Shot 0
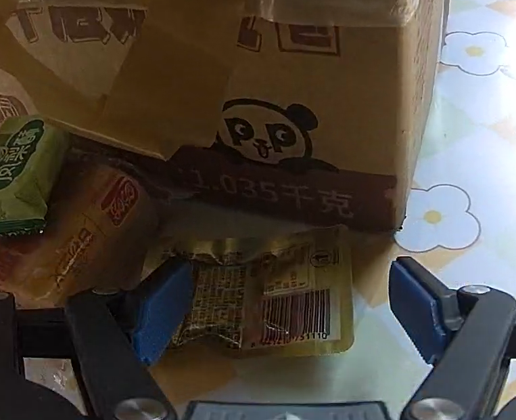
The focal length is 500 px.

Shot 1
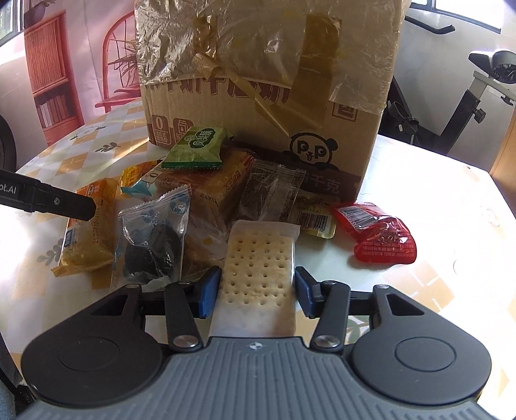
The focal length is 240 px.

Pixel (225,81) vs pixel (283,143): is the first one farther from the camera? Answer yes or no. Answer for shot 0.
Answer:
No
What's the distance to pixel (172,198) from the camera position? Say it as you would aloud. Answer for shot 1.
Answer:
Eighteen centimetres
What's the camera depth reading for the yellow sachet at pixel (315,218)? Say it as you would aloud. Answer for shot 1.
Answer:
Twenty-one centimetres
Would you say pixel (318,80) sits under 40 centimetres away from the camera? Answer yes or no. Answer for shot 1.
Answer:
Yes
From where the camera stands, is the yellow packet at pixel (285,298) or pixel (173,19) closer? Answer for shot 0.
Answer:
Pixel (173,19)
